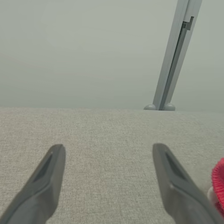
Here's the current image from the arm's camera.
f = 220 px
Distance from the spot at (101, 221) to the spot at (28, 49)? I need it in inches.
20.3in

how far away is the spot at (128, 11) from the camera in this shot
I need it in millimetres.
581mm

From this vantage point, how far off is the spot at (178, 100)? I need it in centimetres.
74.5cm

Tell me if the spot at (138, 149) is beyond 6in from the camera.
yes

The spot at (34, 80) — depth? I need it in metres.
0.620m

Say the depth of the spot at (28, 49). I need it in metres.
0.581m

